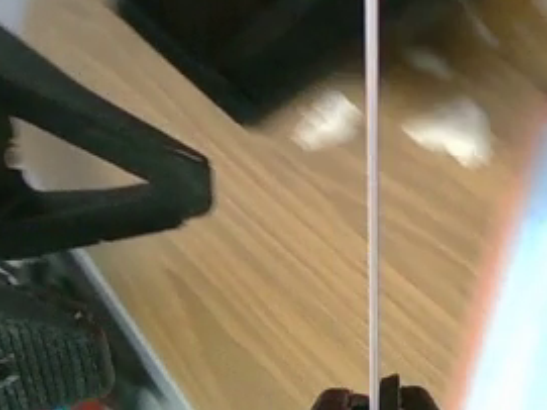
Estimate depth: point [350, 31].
22.9 centimeters

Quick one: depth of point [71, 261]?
51.6 centimeters

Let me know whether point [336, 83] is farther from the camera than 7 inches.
yep

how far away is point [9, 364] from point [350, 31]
13.5 centimeters

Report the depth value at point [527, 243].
21.0 centimeters

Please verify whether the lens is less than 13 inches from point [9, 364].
yep

